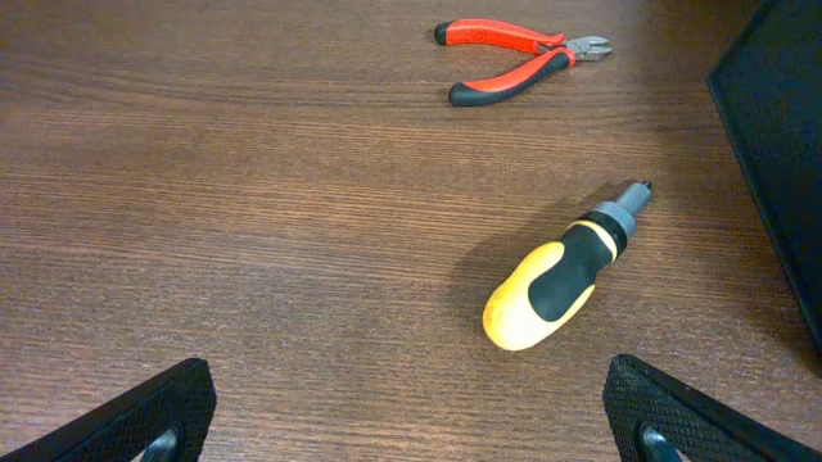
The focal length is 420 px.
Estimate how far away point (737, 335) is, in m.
0.182
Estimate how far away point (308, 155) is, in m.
0.237
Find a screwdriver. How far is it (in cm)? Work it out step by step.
Location: (546, 289)
Edge pixels: (552, 243), (594, 284)
Apparent size = √((594 − 552)² + (284 − 243)²) = 59 px
Physical size ≈ 2.4 cm
Depth = focal length × physical size / apparent size = 420 × 2.4 / 59 = 17.1 cm
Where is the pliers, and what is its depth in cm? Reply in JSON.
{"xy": [560, 53], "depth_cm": 25.2}
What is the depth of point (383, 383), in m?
0.178
